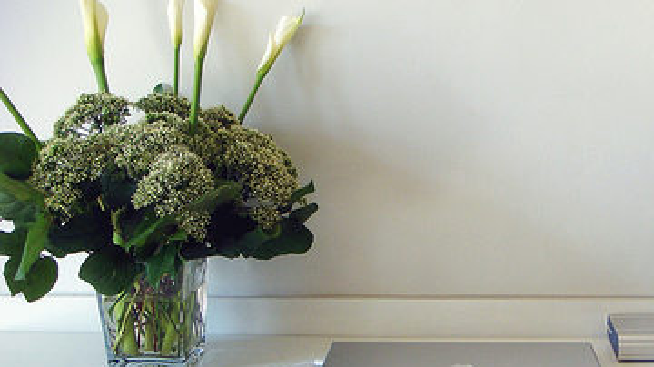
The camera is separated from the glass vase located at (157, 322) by 179.8 centimeters.
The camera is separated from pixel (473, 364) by 180.0 centimeters.
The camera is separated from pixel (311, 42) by 186.9 centimeters.
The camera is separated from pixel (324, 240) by 193.3 centimeters.
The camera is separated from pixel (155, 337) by 180.4 centimeters.
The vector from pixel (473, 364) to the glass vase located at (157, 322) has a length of 39.6 centimeters.
